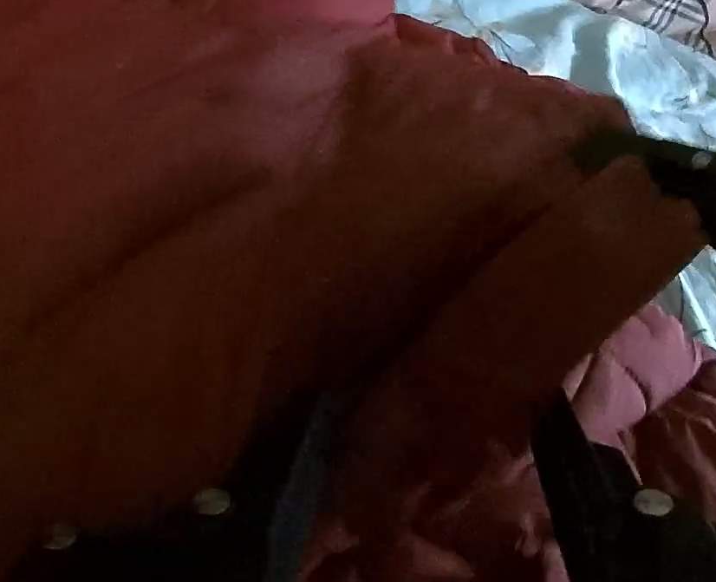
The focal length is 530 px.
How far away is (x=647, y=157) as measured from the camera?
0.140 metres

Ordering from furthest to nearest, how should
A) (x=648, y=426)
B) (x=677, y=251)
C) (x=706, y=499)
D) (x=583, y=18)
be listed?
(x=583, y=18) > (x=648, y=426) > (x=706, y=499) > (x=677, y=251)

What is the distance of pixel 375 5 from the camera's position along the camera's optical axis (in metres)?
0.254

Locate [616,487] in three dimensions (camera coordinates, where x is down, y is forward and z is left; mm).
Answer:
(34, 79, -43)

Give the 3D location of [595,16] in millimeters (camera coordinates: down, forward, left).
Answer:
(-247, 398, -207)

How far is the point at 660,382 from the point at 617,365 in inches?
1.09

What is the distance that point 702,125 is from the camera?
1.324 ft

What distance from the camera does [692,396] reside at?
19.5cm

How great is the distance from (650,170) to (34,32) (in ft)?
0.771

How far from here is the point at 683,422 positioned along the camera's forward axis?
187 millimetres

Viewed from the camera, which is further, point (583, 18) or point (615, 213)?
point (583, 18)

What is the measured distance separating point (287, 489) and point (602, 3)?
20.03 inches

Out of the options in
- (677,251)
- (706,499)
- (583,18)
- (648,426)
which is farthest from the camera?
(583,18)

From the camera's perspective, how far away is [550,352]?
0.112 m

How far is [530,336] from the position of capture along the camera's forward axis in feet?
0.374

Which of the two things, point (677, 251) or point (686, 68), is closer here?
point (677, 251)

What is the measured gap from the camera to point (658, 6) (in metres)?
0.428

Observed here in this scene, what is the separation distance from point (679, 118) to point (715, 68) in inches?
4.94

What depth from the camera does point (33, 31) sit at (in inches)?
6.75

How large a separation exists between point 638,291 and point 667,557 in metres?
0.067

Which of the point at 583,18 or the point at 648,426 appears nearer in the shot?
the point at 648,426

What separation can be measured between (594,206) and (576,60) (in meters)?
0.296

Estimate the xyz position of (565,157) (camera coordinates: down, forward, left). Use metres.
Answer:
(-0.040, 0.147, -0.061)
